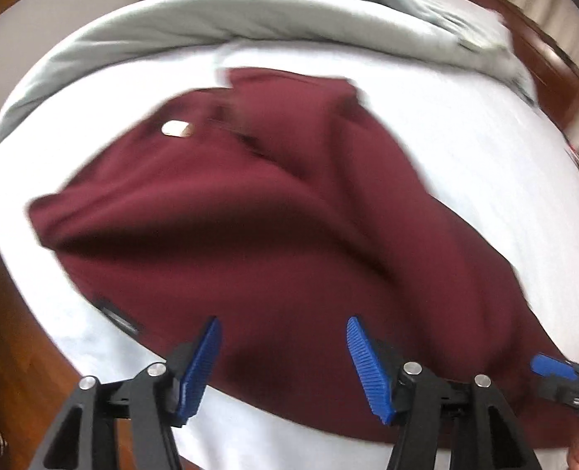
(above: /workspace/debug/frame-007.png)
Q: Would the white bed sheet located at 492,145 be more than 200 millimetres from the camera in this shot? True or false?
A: True
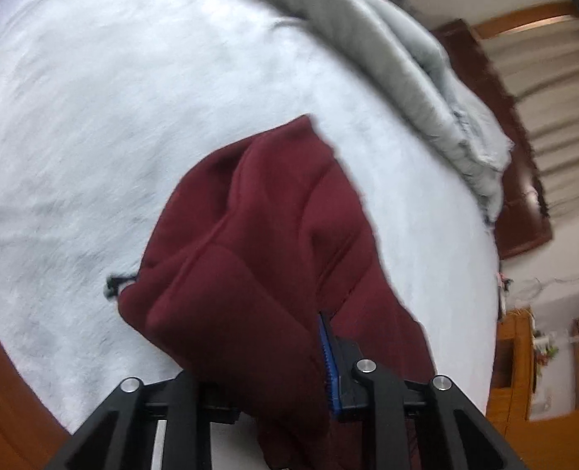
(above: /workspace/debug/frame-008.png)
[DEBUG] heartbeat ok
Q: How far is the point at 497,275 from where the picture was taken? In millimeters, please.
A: 1331 millimetres or so.
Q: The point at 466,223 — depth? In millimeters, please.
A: It's roughly 794 millimetres from the lens.
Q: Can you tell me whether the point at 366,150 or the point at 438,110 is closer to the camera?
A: The point at 366,150.
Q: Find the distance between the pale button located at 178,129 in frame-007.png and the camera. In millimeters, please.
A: It's roughly 215 millimetres from the lens.
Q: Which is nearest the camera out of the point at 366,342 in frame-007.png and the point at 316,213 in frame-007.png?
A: the point at 366,342 in frame-007.png
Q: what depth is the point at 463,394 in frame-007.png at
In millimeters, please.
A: Somewhere near 59 millimetres.
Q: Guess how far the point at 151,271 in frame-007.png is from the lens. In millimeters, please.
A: It's about 165 millimetres away.
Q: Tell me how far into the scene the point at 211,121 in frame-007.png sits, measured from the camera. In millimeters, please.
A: 220 millimetres from the camera.
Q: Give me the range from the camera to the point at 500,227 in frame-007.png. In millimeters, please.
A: Close to 277 millimetres.
